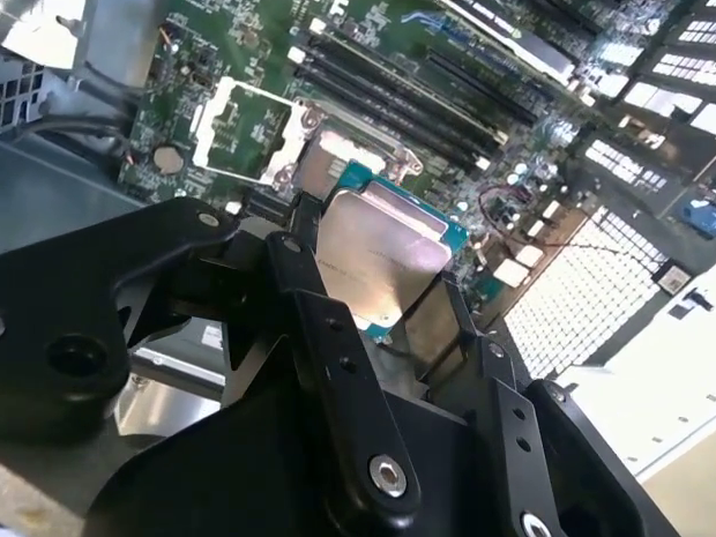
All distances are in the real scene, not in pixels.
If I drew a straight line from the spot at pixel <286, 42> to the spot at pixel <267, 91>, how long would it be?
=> 34 millimetres
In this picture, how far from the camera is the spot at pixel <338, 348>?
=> 81 millimetres
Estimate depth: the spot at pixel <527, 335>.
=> 329 millimetres
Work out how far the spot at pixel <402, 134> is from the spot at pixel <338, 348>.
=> 266 millimetres
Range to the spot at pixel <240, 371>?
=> 97 millimetres
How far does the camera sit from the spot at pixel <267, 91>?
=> 309 millimetres
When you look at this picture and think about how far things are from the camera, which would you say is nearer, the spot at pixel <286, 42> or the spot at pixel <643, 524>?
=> The spot at pixel <643, 524>
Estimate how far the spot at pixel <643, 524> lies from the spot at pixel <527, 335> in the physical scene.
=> 258 millimetres
